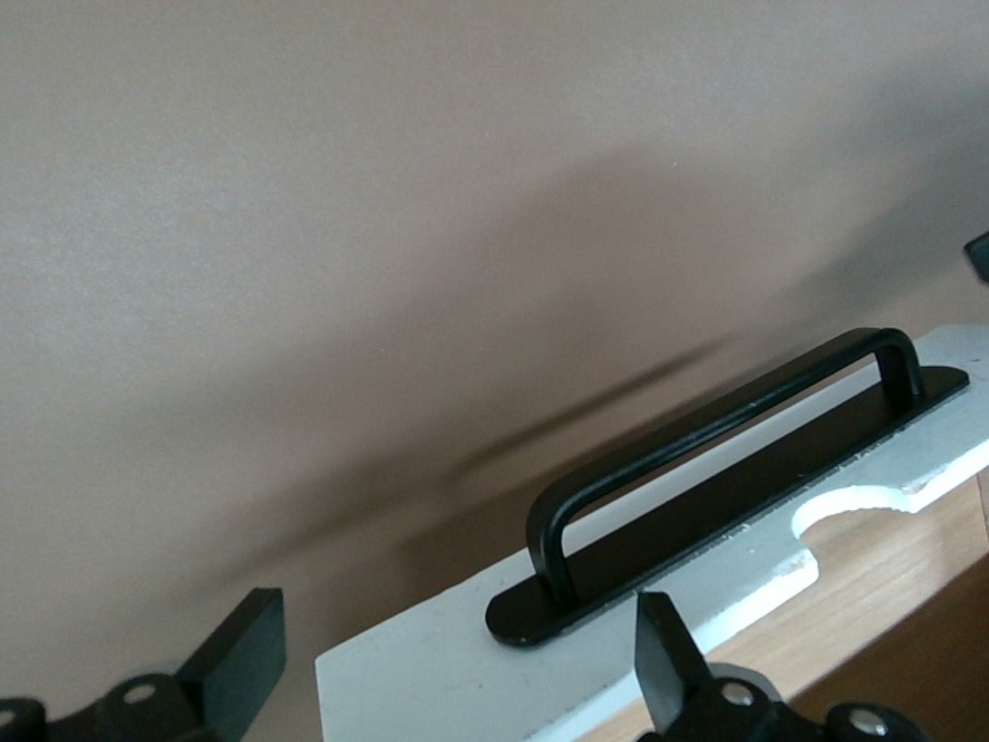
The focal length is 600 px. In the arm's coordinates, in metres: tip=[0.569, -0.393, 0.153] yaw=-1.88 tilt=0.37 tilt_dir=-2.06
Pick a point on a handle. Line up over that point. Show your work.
Handle: pixel (714, 419)
Going straight down, the gripper lands at: (371, 457)
Offset right in the image ≈ 0.094 m
Offset up in the image ≈ 0.040 m
Image right, in the arm's axes = (cos(yaw), sin(yaw)) = (cos(-1.88), sin(-1.88)) = (-0.304, -0.953)
Image up, in the arm's axes = (-sin(yaw), cos(yaw)) = (0.953, -0.304)
Move = offset right × image right + offset up × image up = 0.094 × (-0.304, -0.953) + 0.040 × (0.953, -0.304) = (0.010, -0.102) m
New position = tip + move = (0.569, -0.393) + (0.010, -0.102) = (0.579, -0.495) m
Length of the move = √(0.010² + (-0.102)²) = 0.102 m
Lined up before moving (within 0.02 m)? 0.102 ≥ 0.02, so no
